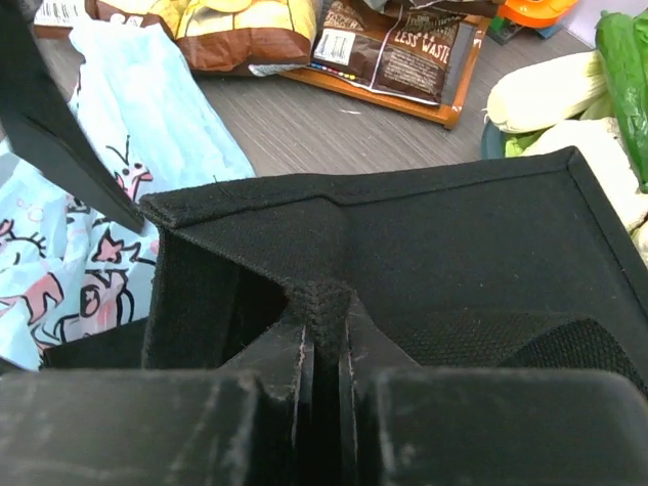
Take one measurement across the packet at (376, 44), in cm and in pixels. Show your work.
Actual span ≈ 14.6 cm
Edge pixels: (322, 32), (449, 61)
Span in pixels = √((449 − 322)² + (61 − 32)²) = 130 px
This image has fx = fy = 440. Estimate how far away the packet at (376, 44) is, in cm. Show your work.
Depth = focal length × actual span / span in pixels = 440 × 14.6 / 130 = 49.4 cm
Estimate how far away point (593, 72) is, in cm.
39.7
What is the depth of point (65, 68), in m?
0.520
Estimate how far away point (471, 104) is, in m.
0.537
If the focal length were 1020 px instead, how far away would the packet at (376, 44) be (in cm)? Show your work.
Depth = focal length × actual span / span in pixels = 1020 × 14.6 / 130 = 114.6 cm
